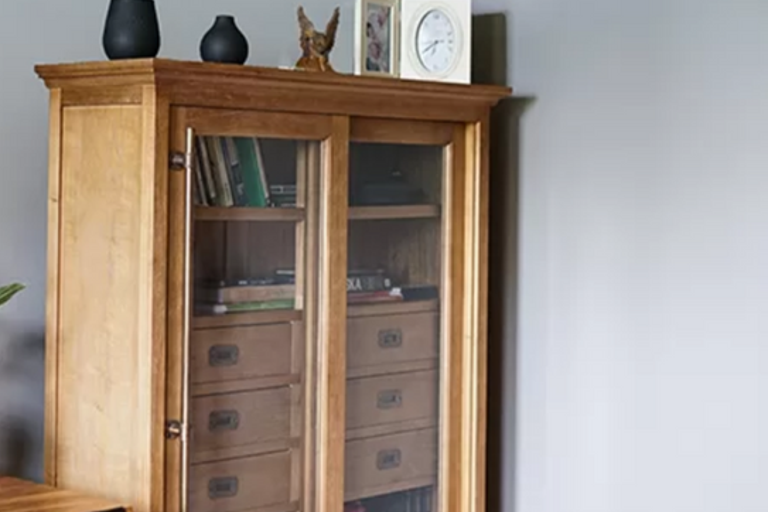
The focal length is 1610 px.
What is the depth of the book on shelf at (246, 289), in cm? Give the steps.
Opposite edges: (197, 293), (296, 291)
Physical size ≈ 21.5 cm
Apparent size = sqrt((296 - 197)^2 + (293 - 291)^2) = 99 px
Distance from the camera = focal length * physical size / apparent size = 1610 * 21.5 / 99 = 349.6 cm
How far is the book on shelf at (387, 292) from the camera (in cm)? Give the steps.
Opposite edges: (346, 290), (438, 290)
Physical size ≈ 22.1 cm
Apparent size = 438 - 346 = 92 px
Distance from the camera = focal length * physical size / apparent size = 1610 * 22.1 / 92 = 386.8 cm
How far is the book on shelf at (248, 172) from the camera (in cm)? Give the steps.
Opposite edges: (246, 137), (255, 207)
Physical size ≈ 15.4 cm
Apparent size = sqrt((255 - 246)^2 + (207 - 137)^2) = 71 px
Distance from the camera = focal length * physical size / apparent size = 1610 * 15.4 / 71 = 349.2 cm
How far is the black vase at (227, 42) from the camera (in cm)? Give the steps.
Opposite edges: (224, 14), (224, 64)
Physical size ≈ 10.7 cm
Apparent size = 64 - 14 = 50 px
Distance from the camera = focal length * physical size / apparent size = 1610 * 10.7 / 50 = 344.5 cm
